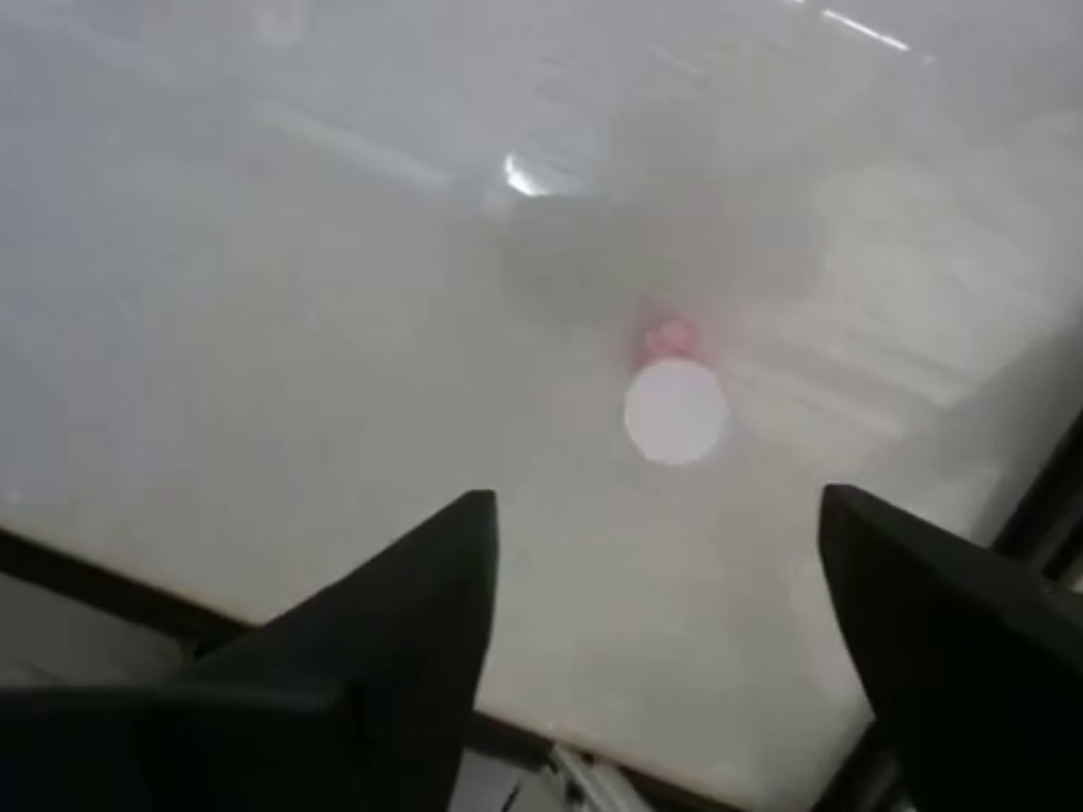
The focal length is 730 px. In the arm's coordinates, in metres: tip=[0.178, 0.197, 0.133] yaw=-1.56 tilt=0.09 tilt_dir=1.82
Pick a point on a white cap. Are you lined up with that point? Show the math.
White cap: pixel (675, 407)
Spot straight below the gripper: (680, 359)
Gap right in the picture ≈ 0.000 m
Gap up in the picture ≈ -0.013 m
Picture right, in the arm's axes = (cos(yaw), sin(yaw)) = (cos(-1.56), sin(-1.56)) = (0.011, -1.000)
Picture up, in the arm's axes = (-sin(yaw), cos(yaw)) = (1.000, 0.011)
Move = gap right * picture right + gap up * picture up = 0.000 * (0.011, -1.000) + (-0.013) * (1.000, 0.011) = (-0.013, 0.000) m
Goal = tip + move = (0.178, 0.197) + (-0.013, 0.000) = (0.165, 0.197) m
Length of the move = sqrt((-0.013)^2 + 0.000^2) = 0.013 m
Lined up (within 0.02 m)? 0.013 < 0.02, so yes
